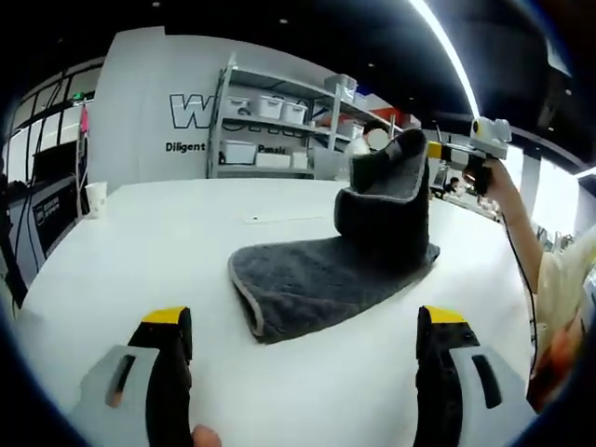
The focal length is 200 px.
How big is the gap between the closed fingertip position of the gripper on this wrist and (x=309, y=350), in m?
0.070

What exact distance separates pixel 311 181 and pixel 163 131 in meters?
2.047

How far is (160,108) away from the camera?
5.349ft

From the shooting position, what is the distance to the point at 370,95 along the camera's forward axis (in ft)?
11.782

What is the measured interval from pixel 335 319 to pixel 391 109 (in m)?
5.469

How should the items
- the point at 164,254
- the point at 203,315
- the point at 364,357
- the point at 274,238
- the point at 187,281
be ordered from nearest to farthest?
the point at 364,357 < the point at 203,315 < the point at 187,281 < the point at 164,254 < the point at 274,238

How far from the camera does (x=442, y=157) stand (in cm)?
27.1

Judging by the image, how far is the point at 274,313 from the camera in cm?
16.7

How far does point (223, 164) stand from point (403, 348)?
7.600ft

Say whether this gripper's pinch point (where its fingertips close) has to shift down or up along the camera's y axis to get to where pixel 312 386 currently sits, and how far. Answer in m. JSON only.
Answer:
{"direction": "down", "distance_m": 0.077}

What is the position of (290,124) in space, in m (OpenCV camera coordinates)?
(-0.140, -1.149, 2.092)

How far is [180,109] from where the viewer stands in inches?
70.96

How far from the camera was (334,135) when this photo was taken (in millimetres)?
2466

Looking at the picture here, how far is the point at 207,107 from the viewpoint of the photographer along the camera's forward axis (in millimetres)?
2005

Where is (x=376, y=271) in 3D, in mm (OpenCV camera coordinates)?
(112, 72, 275)

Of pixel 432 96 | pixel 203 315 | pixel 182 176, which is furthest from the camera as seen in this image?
pixel 432 96

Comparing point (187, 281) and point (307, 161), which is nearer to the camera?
point (187, 281)

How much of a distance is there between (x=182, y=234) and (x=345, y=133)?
313.8cm

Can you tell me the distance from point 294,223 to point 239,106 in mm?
1987

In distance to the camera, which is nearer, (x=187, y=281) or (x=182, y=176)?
(x=187, y=281)

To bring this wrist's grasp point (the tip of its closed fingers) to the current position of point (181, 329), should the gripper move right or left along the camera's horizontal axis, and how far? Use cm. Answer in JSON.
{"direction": "left", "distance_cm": 5.8}

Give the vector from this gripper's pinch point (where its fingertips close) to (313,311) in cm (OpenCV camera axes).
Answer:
(1.4, 3.8, 6.0)

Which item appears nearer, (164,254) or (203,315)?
(203,315)

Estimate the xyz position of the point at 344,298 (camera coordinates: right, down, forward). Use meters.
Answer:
(0.048, 0.086, 0.212)

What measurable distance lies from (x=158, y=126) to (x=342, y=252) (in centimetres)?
259.1

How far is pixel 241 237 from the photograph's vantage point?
0.344 metres

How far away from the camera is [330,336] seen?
16.9 centimetres
